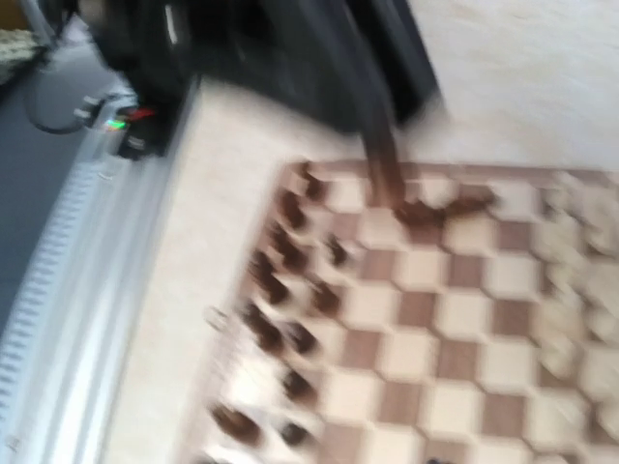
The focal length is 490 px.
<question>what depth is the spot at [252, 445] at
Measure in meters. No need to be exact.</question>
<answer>0.28 m</answer>
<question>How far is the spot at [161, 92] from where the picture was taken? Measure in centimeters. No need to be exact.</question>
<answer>52 cm</answer>
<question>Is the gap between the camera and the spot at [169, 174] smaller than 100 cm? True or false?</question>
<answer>True</answer>
